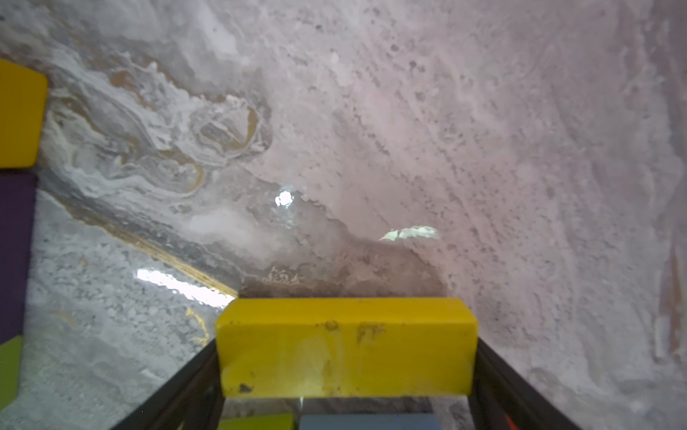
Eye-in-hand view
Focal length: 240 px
(1) distance camera the spot at (508, 87)
(A) 8.7 centimetres
(B) 18.6 centimetres
Solution: (A)
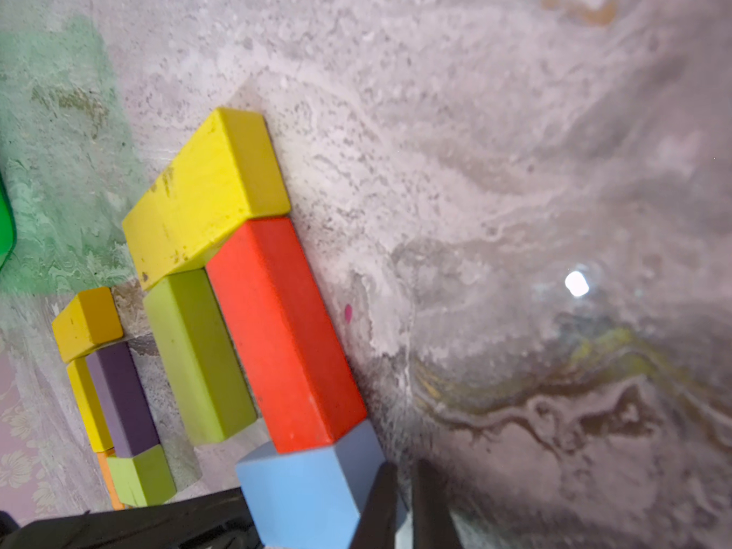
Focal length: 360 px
(2) distance camera the spot at (292, 354)
(A) 9.8 centimetres
(B) 5.2 centimetres
Solution: (A)
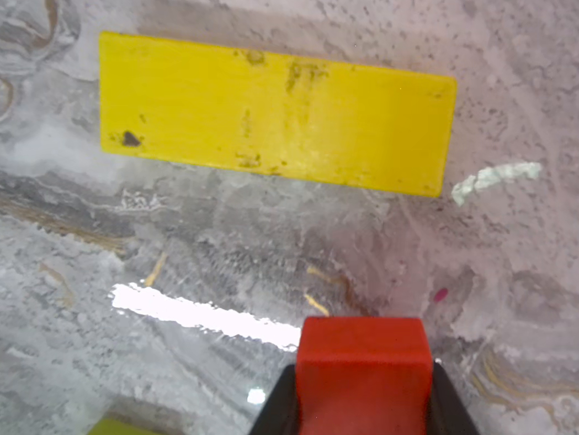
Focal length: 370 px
(3) distance camera the spot at (76, 362)
(A) 4.1 centimetres
(B) 14.6 centimetres
(C) 7.7 centimetres
Solution: (B)
